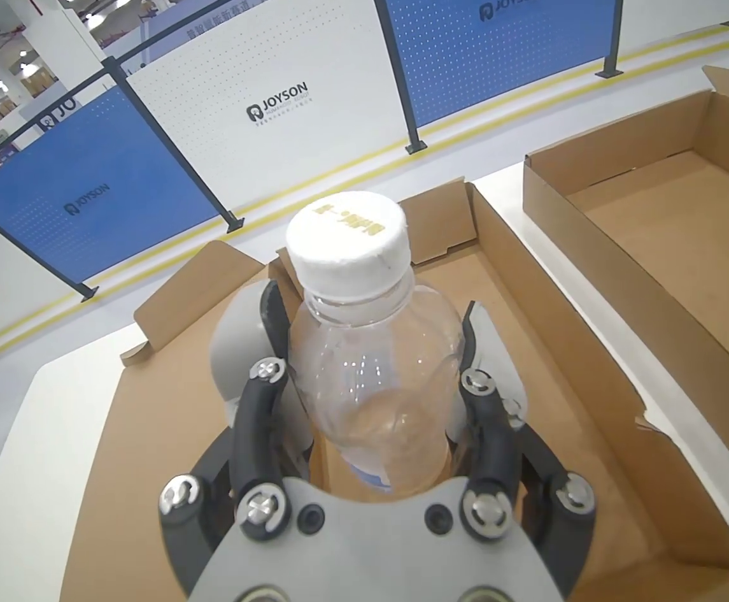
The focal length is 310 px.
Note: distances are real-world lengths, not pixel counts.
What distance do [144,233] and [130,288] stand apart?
1.485 feet

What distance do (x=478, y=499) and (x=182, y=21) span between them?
2.432 m

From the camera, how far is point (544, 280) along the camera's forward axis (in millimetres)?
207

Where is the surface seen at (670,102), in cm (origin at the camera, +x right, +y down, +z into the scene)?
(30.1, -19.6, 26.4)

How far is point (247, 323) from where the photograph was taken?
109mm

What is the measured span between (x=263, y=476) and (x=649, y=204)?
0.398 m

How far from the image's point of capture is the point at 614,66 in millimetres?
1951

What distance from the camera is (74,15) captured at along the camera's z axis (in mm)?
2156

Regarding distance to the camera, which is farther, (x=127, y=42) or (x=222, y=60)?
(x=127, y=42)

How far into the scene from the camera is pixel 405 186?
1.940 meters

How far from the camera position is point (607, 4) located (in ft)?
5.539

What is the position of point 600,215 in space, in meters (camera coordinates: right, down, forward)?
(0.238, -0.087, 0.293)

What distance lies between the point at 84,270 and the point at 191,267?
318.5 cm

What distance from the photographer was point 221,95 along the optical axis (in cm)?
183.0

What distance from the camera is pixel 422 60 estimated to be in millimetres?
1853

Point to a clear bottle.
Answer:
[348,246]

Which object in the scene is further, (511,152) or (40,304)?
(40,304)

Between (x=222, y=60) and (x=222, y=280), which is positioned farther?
(x=222, y=60)
